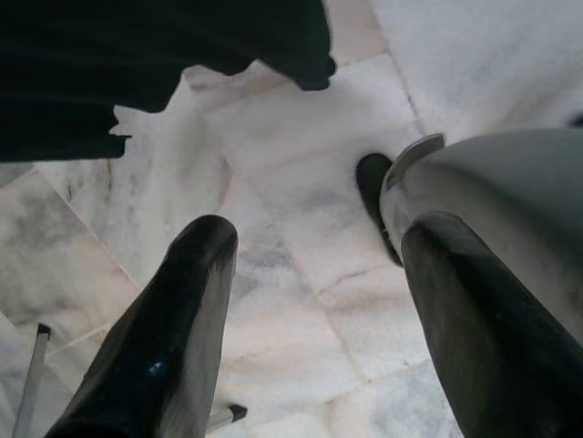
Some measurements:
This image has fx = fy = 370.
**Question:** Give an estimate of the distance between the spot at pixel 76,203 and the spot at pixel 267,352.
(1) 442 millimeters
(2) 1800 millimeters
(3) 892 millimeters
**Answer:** (1) 442 millimeters

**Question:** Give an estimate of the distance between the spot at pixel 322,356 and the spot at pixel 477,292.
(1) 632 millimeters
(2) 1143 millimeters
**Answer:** (1) 632 millimeters

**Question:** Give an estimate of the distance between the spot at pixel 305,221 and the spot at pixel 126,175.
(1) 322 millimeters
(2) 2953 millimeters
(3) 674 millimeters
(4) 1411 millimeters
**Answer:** (1) 322 millimeters

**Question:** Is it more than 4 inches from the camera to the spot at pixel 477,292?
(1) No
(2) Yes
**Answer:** (1) No

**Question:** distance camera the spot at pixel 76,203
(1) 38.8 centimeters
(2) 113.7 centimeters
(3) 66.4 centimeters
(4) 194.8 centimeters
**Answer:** (3) 66.4 centimeters

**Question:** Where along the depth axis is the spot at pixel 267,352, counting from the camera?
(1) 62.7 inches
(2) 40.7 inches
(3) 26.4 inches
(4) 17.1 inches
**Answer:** (3) 26.4 inches

